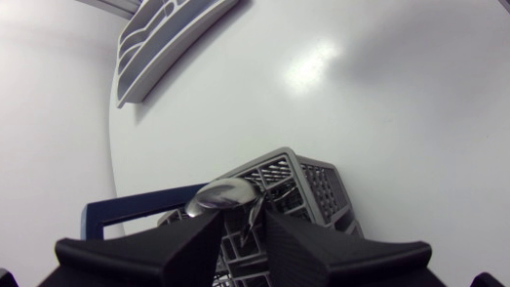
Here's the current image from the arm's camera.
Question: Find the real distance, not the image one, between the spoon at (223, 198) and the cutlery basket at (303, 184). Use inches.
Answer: 1.7 inches.

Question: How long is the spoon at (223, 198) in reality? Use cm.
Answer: 3.6 centimetres.

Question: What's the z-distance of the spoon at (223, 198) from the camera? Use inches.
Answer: 4.3 inches.

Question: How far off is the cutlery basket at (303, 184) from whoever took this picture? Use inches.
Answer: 4.5 inches.

